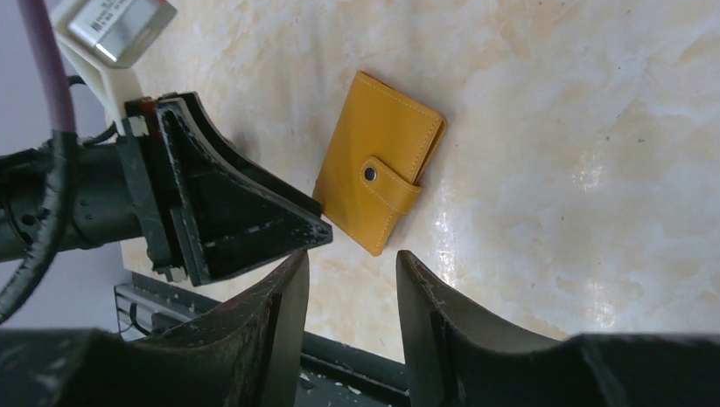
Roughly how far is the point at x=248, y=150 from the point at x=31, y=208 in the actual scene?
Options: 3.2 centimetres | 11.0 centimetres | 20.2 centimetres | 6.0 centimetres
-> 20.2 centimetres
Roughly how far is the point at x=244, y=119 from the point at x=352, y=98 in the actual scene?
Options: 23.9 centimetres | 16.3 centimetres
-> 16.3 centimetres
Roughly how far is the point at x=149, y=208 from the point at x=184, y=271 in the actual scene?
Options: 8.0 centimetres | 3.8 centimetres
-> 3.8 centimetres
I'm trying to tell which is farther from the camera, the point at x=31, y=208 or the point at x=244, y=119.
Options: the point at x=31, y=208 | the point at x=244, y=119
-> the point at x=244, y=119
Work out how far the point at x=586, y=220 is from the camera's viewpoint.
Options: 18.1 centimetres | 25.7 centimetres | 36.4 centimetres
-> 18.1 centimetres
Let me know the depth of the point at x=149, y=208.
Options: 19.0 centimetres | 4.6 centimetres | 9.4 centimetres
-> 19.0 centimetres
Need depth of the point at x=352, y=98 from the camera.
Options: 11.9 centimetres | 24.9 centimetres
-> 24.9 centimetres
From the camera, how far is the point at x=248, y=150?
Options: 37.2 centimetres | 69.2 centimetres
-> 37.2 centimetres
